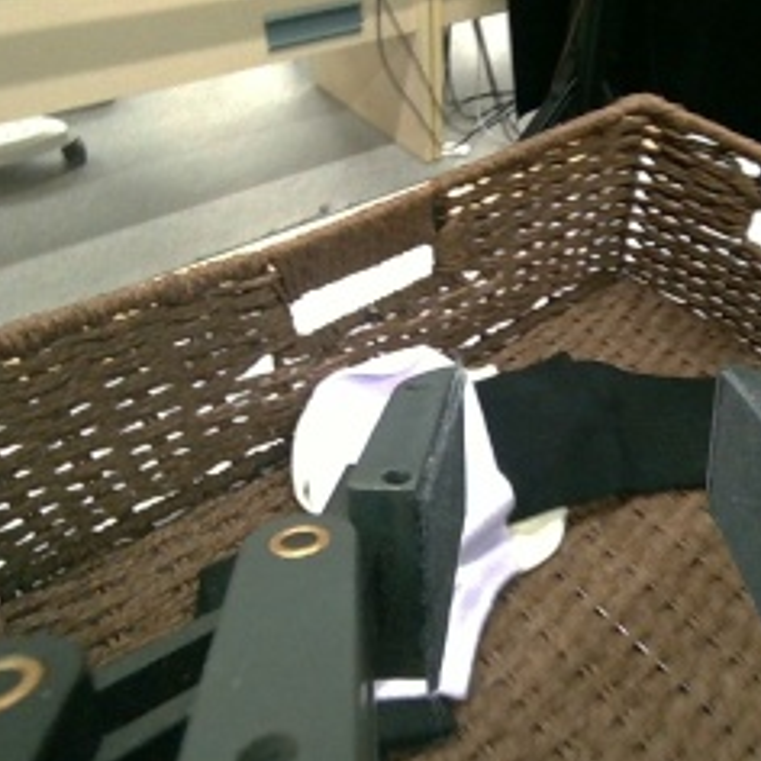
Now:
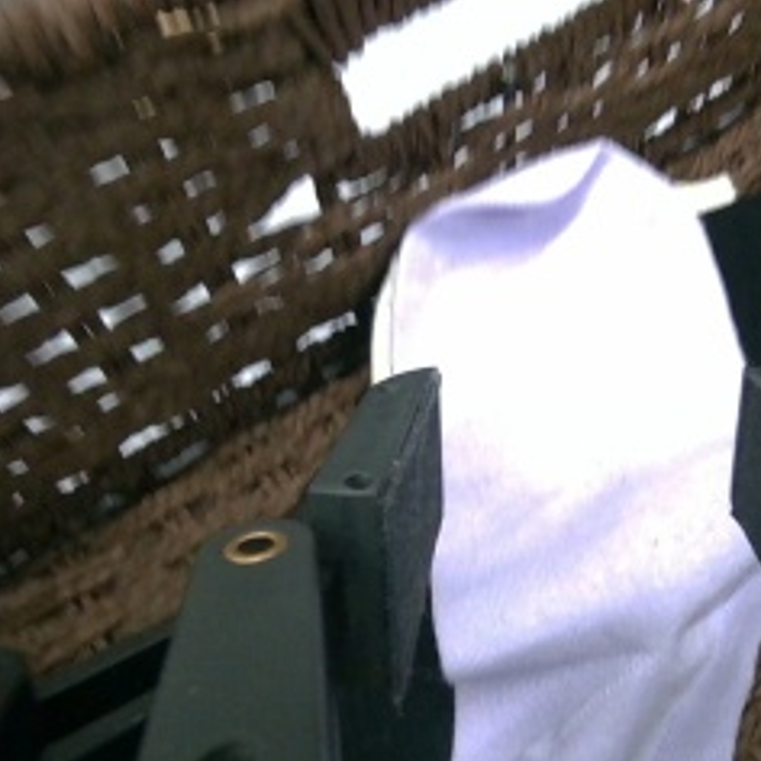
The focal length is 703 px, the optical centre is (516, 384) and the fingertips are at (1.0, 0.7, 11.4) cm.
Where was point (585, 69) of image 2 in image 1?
[414, 310]
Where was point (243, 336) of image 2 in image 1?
[222, 437]
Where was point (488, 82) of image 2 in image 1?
[364, 314]
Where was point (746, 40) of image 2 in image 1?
[513, 299]
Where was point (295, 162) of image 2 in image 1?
[264, 345]
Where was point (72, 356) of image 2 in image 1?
[138, 434]
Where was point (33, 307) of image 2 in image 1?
[130, 403]
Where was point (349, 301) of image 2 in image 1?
[282, 421]
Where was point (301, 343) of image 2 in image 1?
[250, 452]
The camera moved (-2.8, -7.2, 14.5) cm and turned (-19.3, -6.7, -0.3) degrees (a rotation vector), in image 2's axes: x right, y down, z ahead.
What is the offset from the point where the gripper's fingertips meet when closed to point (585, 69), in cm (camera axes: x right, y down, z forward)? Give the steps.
In image 1: (414, 310)
Lens distortion: small
With the camera's turn undone = (414, 310) rotated by (19.3, 6.7, 0.3) degrees = (493, 53)
Disparity in x = 493 − 585 = -92 px
Pixels from centre = 493 − 516 = -23 px
Depth = (focal length × move right − pixels from centre × move ahead) / disparity = (703 × (-2.8) − (-23) × 14.5) / (-92) = (-1968.4 − (-333.5)) / (-92) = -1634.9 / (-92) = 17.8 cm
Right of the camera = (x − centre x) × depth / focal length = (585 − 516) × 17.8 / 703 = 1.7 cm
Down from the camera = (y − centre y) × depth / focal length = (69 − 384) × 17.8 / 703 = -8.0 cm
Offset = (right, down, depth) − fingertips = (1.7, -8.0, 17.8) − (1.0, 0.7, 11.4) = (0.7, -8.7, 6.4) cm
Between the fingers? no
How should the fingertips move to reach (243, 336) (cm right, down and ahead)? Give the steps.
In image 1: (222, 437)
Lens distortion: small
With the camera's turn undone = (222, 437) rotated by (19.3, 6.7, 0.3) degrees = (308, 197)
Disparity in y = 197 − 336 = -139 px
Pixels from centre = 197 − 384 = -187 px
Depth = (focal length × move down − pixels from centre × move ahead) / disparity = (703 × (-7.2) − (-187) × 14.5) / (-139) = (-5061.6 − (-2711.5)) / (-139) = -2350.1 / (-139) = 16.9 cm
Right of the camera = (x − centre x) × depth / focal length = (243 − 516) × 16.9 / 703 = -6.6 cm
Down from the camera = (y − centre y) × depth / focal length = (336 − 384) × 16.9 / 703 = -1.2 cm
Offset = (right, down, depth) − fingertips = (-6.6, -1.2, 16.9) − (1.0, 0.7, 11.4) = (-7.6, -1.9, 5.5) cm
Between the fingers? no
